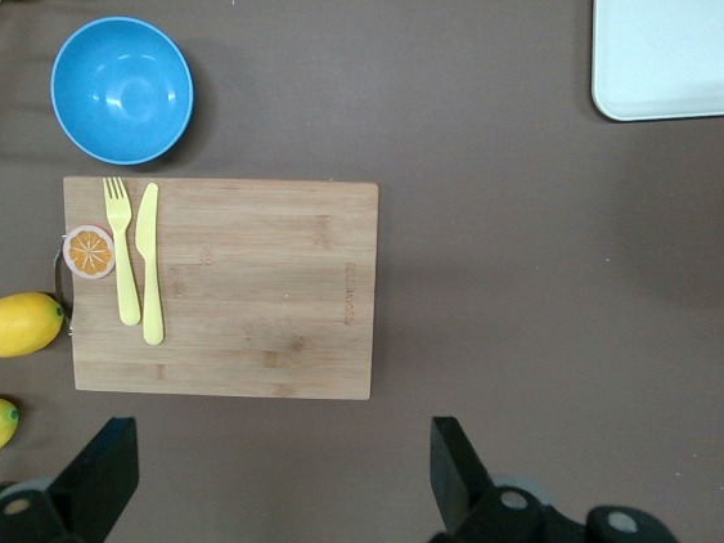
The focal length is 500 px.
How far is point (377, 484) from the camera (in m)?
0.575
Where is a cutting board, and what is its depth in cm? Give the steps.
Position in the image: (268, 260)
Edges: (73, 282), (373, 291)
Apparent size = √((373 − 73)² + (291 − 282)²) = 300 px
Actual size ≈ 32.2 cm
Depth = focal length × actual size ÷ apparent size = 500 × 32.2 ÷ 300 = 53.7 cm
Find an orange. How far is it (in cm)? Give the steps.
Position in the image: (88, 246)
Edges: (88, 225), (88, 278)
Apparent size = 278 − 225 = 53 px
Actual size ≈ 5.7 cm
Depth = focal length × actual size ÷ apparent size = 500 × 5.7 ÷ 53 = 53.8 cm
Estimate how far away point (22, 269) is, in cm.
54.6
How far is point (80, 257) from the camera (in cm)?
52.6
